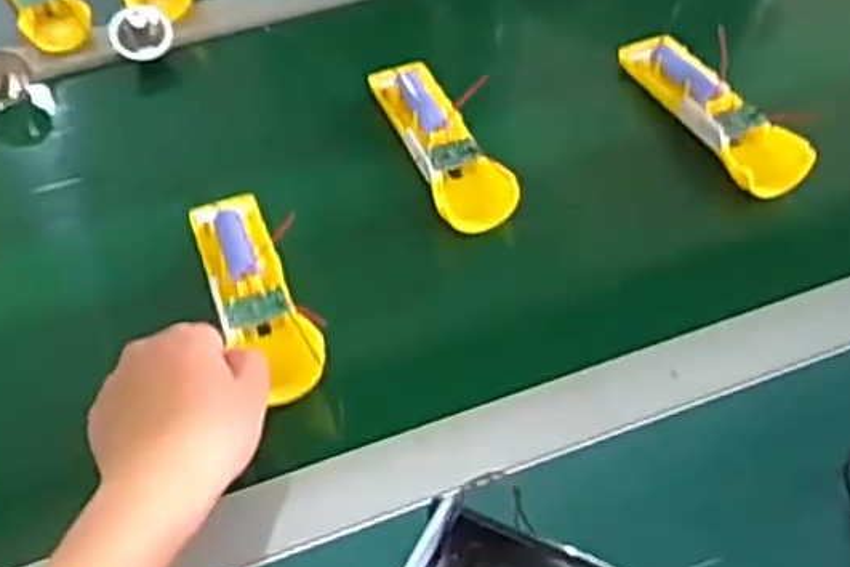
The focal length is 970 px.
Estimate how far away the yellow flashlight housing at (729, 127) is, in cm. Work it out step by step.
Edges: (619, 47), (800, 185)
Real span ≈ 15.7 cm
Apparent span = √((800 - 619)² + (185 - 47)²) = 228 px
Distance = focal length × real span / apparent span = 970 × 15.7 / 228 = 66.8 cm
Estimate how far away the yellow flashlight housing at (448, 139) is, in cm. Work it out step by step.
Edges: (403, 64), (495, 229)
Real span ≈ 12.9 cm
Apparent span = √((495 - 403)² + (229 - 64)²) = 189 px
Distance = focal length × real span / apparent span = 970 × 12.9 / 189 = 66.2 cm
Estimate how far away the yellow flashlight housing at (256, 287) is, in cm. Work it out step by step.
Edges: (206, 204), (303, 398)
Real span ≈ 12.6 cm
Apparent span = √((303 - 206)² + (398 - 204)²) = 217 px
Distance = focal length × real span / apparent span = 970 × 12.6 / 217 = 56.3 cm
